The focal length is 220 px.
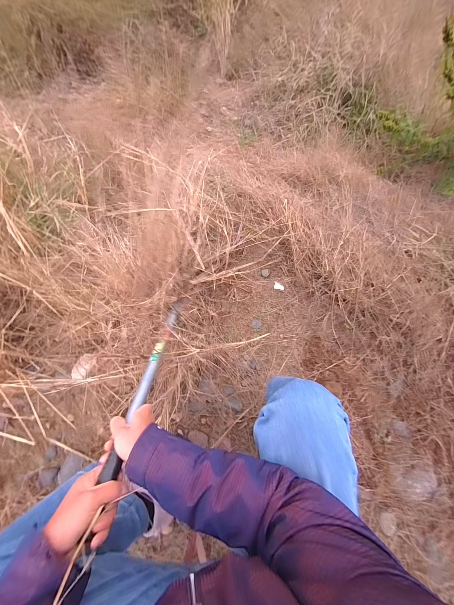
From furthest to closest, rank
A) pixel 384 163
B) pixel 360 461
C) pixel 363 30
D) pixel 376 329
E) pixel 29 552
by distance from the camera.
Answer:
1. pixel 363 30
2. pixel 384 163
3. pixel 376 329
4. pixel 360 461
5. pixel 29 552

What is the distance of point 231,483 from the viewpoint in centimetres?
31.6

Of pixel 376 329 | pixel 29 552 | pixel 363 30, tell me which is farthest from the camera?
pixel 363 30

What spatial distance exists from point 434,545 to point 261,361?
0.703 m

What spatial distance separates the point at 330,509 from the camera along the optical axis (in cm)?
26.9

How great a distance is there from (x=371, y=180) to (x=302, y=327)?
88.5cm

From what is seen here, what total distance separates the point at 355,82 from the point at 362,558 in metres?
2.203

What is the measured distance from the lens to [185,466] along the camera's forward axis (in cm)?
33.2

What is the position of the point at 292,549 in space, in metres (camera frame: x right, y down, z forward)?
(0.069, 0.262, 0.234)

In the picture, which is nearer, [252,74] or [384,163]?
[384,163]

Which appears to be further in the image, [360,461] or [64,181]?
[64,181]

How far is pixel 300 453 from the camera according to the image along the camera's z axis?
0.334 metres

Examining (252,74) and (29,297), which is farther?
(252,74)

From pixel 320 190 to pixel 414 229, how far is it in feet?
1.579

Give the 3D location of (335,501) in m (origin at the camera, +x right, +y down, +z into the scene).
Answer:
(0.137, 0.253, 0.280)

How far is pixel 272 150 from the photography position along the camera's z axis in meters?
1.446

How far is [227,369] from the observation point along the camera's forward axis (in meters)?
0.792

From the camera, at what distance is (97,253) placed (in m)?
0.778

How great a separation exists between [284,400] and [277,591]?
0.673 feet

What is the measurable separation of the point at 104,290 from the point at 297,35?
2595 millimetres

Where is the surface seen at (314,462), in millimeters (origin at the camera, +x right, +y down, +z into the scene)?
(128, 235, 325)

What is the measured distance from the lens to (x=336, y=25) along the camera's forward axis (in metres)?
1.693

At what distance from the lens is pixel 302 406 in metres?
0.349
